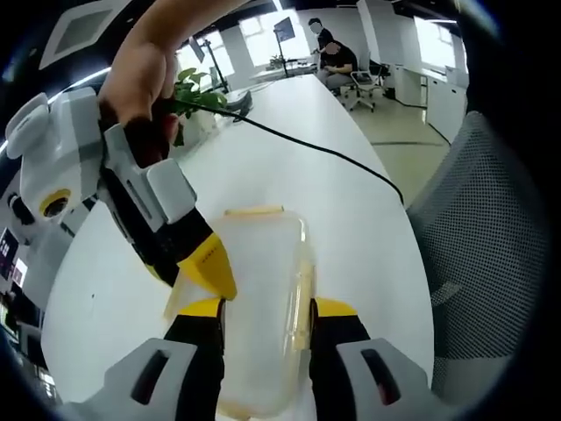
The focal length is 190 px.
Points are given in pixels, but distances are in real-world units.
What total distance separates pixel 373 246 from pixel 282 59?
2917mm

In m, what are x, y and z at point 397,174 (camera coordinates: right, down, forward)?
(1.055, -0.321, 1.312)

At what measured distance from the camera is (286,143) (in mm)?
411

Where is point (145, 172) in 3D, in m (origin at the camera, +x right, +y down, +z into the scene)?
(-0.061, -0.019, 0.071)

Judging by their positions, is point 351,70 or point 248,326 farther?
point 351,70

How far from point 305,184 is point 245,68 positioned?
18.337 ft

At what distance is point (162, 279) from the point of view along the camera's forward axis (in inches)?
5.57

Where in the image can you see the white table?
(351,219)

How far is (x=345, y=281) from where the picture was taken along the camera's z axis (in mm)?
179

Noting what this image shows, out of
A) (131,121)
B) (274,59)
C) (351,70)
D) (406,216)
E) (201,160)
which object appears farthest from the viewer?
(274,59)

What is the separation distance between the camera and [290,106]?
617mm

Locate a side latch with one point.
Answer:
(175,298)

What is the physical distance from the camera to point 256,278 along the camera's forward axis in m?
0.209

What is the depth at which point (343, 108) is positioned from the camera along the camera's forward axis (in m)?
0.510

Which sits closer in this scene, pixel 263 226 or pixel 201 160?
pixel 263 226

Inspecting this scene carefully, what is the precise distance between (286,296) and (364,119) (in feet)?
8.638

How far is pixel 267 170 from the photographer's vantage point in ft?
1.154

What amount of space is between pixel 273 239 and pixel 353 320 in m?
0.171

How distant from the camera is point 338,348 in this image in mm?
56
